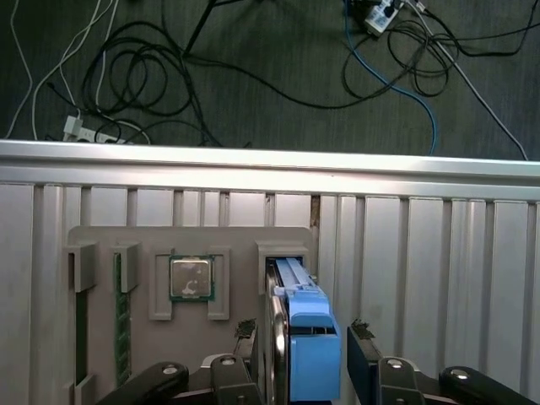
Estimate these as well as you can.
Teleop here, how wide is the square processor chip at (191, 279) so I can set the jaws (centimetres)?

about 3.5 cm

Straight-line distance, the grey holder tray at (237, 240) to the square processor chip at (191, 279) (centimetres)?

about 4.8 cm

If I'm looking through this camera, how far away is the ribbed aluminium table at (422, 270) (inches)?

about 11.7 in

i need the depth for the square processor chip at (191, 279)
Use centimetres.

about 27.0 cm

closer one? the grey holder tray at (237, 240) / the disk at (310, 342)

the disk

